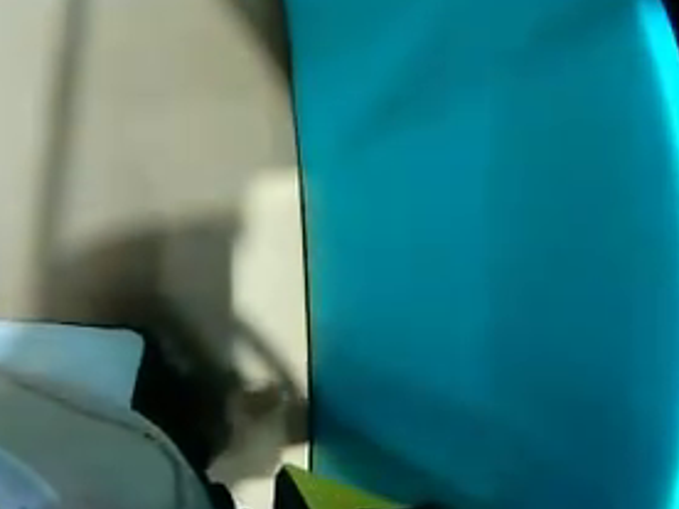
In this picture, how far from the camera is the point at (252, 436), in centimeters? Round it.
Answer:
About 17 centimeters.
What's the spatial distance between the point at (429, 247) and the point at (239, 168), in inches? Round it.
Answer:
Around 3 inches.
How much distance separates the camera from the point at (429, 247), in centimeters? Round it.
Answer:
About 11 centimeters from the camera.
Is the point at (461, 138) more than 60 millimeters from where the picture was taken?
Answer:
yes
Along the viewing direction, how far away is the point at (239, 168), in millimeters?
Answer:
Looks like 174 millimeters.
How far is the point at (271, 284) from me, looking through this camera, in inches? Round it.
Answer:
That's 7 inches.
